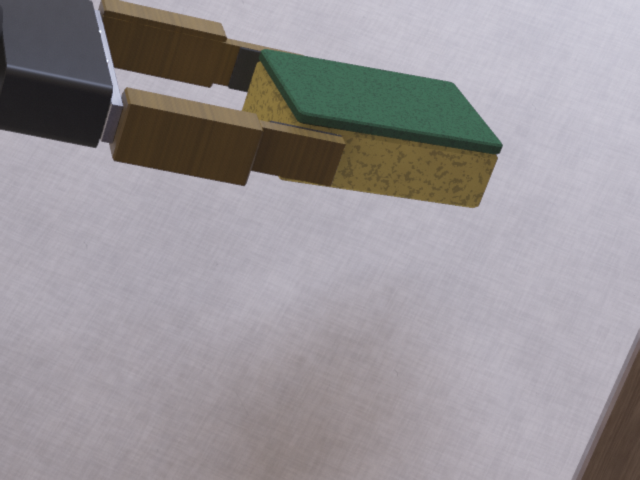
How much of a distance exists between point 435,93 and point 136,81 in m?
0.21

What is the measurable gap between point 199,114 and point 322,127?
68 millimetres

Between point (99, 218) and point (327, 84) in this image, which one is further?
point (99, 218)

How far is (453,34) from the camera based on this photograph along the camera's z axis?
1.07 m

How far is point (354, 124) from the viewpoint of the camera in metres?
0.86

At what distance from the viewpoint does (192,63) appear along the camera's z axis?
3.027 feet

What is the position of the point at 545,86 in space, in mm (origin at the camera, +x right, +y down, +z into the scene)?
(130, -88, 1051)

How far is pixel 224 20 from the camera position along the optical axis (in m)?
1.08

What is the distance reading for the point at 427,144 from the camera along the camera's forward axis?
88.5cm

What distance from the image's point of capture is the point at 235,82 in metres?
0.93

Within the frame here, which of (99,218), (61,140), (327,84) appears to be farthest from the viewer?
(99,218)

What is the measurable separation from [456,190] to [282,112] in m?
0.10

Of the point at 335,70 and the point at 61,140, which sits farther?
the point at 335,70

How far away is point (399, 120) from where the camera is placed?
883mm

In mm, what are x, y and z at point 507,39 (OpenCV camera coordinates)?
(110, -117, 1070)

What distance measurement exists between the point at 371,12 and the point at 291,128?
0.25m

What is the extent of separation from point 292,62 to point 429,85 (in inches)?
3.06

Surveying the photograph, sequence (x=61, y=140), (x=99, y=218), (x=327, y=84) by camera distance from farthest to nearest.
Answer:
(x=99, y=218), (x=327, y=84), (x=61, y=140)

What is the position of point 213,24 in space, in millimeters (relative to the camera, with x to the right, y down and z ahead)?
(-54, -110, 929)

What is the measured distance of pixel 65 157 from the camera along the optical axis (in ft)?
3.40

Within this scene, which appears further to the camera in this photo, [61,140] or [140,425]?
[140,425]

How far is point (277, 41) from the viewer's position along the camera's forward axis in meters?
1.08

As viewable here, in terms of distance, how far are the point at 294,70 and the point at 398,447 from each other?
0.20 meters
